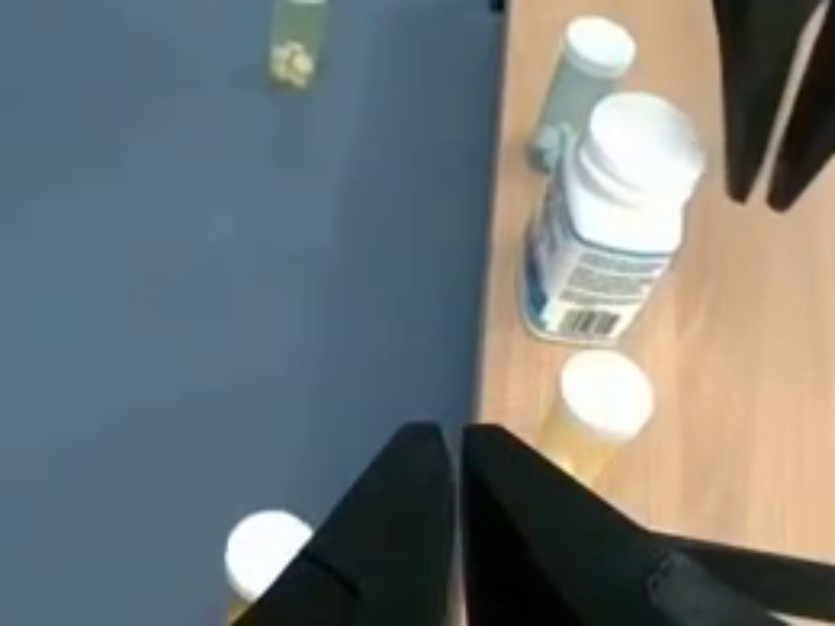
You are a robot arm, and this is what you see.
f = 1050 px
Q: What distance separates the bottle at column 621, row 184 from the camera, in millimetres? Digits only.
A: 321
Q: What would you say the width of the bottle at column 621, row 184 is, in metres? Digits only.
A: 0.044
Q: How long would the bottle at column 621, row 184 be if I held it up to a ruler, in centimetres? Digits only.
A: 8.9
